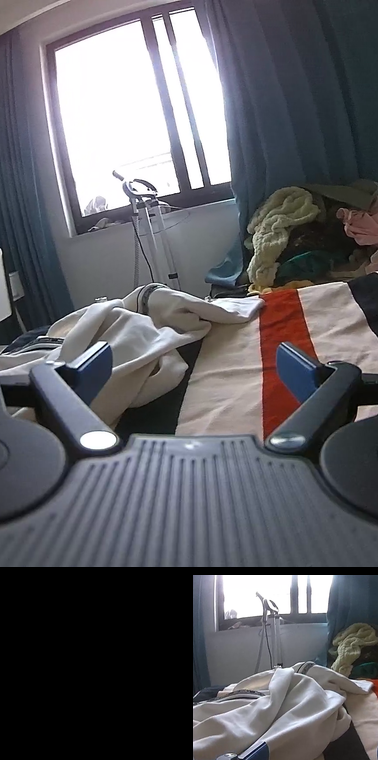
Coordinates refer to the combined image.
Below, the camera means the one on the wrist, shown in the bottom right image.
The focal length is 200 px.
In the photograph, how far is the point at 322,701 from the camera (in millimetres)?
442

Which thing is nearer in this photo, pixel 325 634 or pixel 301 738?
pixel 301 738

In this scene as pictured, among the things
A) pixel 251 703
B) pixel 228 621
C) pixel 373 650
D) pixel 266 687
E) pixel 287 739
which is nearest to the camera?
pixel 287 739

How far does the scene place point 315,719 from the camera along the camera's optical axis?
36.0 cm

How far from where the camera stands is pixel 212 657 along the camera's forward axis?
6.299ft

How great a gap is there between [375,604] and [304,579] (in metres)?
0.73

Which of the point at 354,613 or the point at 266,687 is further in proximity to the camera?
the point at 354,613

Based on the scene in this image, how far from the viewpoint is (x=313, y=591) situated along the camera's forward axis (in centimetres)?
188.6

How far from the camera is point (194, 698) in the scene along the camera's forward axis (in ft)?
1.99

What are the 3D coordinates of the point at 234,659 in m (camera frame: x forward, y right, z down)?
(1.907, -0.496, -0.082)

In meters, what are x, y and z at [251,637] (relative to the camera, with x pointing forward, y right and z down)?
(1.871, -0.332, -0.292)

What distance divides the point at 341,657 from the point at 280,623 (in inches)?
28.43

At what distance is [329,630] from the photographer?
5.570 feet

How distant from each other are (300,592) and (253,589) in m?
0.48

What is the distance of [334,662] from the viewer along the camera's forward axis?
1541mm

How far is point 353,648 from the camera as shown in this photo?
4.682ft

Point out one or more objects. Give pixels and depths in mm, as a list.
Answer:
- crumpled cream-white garment [247, 719]: 379 mm

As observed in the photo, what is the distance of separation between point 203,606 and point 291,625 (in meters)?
0.91
